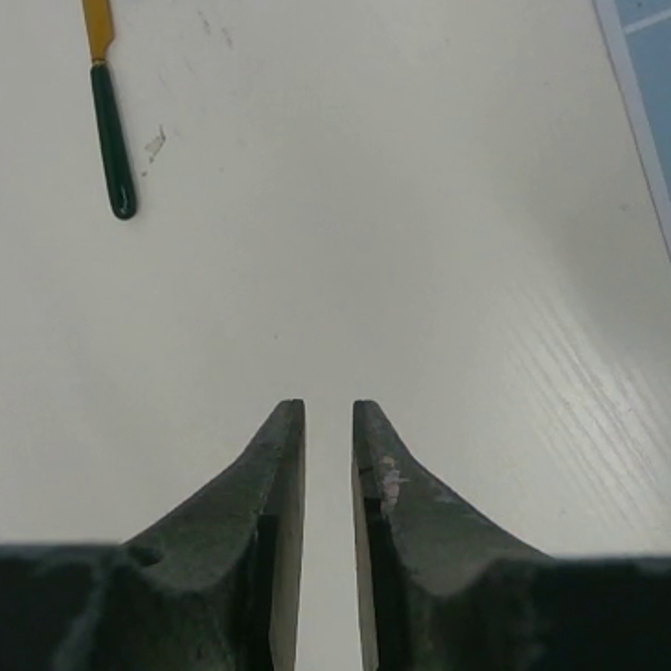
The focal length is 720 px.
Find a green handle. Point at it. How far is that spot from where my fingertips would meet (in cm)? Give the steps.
Where the fingertips would meet: at (325, 414), depth ≈ 14.9 cm
Green handle: at (118, 175), depth ≈ 37.9 cm
Forward = object depth − fingertip depth = 37.9 − 14.9 = 23.0 cm
Right of the fingertips ≈ -11.3 cm
Down from the fingertips ≈ -9.7 cm
Total distance = √(forward² + right² + down²) = √(23.0² + (-11.3)² + (-9.7)²) = 27.4 cm
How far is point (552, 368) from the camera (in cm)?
29.5
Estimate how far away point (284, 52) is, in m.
0.334
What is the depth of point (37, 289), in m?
0.427
